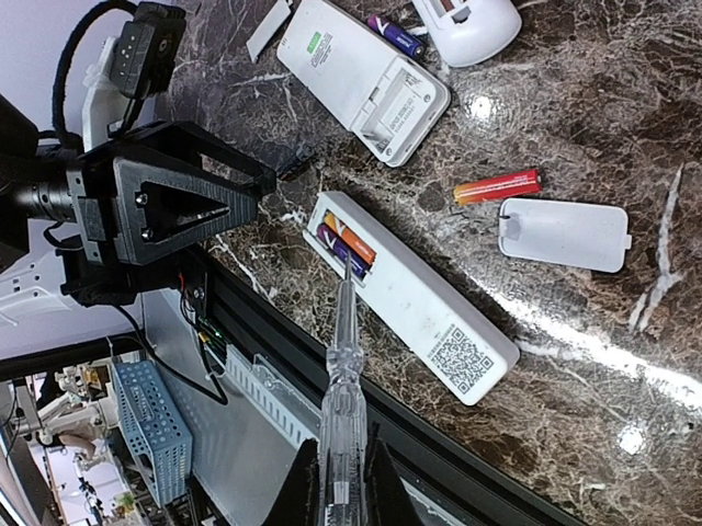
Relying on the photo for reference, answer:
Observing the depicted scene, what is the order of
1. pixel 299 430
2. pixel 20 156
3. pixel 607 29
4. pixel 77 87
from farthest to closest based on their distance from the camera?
pixel 77 87 → pixel 299 430 → pixel 20 156 → pixel 607 29

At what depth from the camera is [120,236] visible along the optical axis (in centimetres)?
18.8

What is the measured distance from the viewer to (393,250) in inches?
7.74

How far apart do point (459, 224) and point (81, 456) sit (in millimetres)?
3806

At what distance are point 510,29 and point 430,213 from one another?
104mm

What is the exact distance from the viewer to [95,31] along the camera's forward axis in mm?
407

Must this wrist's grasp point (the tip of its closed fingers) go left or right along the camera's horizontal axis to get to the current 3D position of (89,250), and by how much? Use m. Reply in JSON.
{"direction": "left", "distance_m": 0.145}

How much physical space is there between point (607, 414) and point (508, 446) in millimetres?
60

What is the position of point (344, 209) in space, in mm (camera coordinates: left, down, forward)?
(-3, -31, 215)

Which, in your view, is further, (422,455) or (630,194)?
(422,455)

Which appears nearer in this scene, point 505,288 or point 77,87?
point 505,288

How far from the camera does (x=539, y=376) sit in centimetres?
16.2

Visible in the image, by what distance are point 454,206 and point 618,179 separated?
8.4 centimetres

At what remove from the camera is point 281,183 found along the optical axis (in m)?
0.285

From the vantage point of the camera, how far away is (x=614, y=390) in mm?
134

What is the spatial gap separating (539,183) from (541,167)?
0.41 inches

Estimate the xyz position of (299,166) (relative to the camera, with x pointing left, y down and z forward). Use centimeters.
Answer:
(2.9, -7.0, 26.3)

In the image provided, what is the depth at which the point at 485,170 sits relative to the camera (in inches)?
6.68

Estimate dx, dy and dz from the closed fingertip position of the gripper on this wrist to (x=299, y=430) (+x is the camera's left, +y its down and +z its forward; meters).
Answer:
(0.037, 0.098, 0.221)

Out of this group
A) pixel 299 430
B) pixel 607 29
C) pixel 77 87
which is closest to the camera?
pixel 607 29

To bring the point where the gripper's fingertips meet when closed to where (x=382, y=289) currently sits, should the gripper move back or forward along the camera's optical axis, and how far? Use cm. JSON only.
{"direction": "forward", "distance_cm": 10.7}

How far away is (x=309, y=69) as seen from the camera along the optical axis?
0.724 feet

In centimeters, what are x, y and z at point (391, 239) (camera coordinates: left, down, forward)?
(-2.8, -1.3, 20.4)

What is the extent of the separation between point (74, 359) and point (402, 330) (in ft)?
2.170

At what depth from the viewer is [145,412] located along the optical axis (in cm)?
55.0

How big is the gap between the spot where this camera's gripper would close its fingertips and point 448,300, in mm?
103

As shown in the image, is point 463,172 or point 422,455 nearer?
point 463,172
